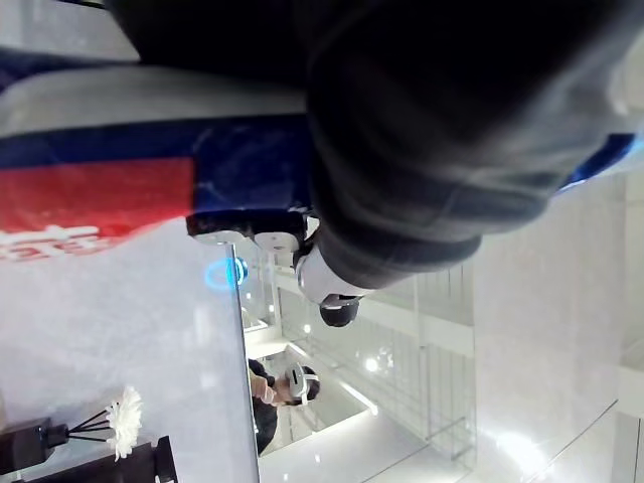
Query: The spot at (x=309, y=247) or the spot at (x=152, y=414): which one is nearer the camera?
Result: the spot at (x=309, y=247)
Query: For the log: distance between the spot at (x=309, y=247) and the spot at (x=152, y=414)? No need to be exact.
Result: 455 mm
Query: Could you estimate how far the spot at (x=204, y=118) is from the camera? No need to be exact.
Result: 62 mm
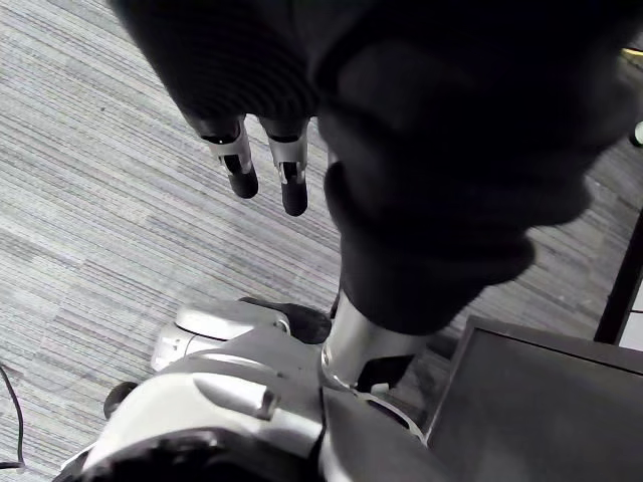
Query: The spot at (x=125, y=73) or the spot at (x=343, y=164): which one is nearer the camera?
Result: the spot at (x=343, y=164)
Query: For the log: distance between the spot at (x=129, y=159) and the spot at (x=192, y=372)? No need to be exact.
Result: 570 mm
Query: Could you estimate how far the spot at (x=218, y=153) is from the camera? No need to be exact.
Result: 148 mm
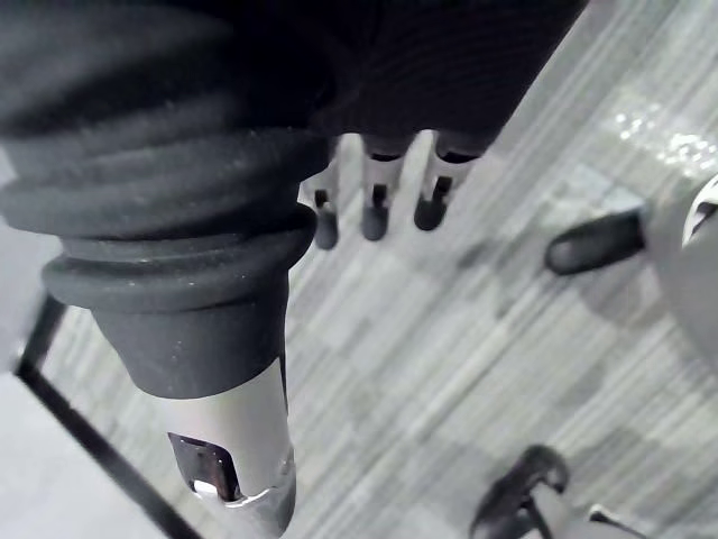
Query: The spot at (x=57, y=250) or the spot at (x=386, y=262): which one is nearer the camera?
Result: the spot at (x=386, y=262)
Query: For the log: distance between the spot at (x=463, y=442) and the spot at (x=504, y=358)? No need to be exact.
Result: 151 mm
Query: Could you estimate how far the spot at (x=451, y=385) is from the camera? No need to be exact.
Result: 537 mm
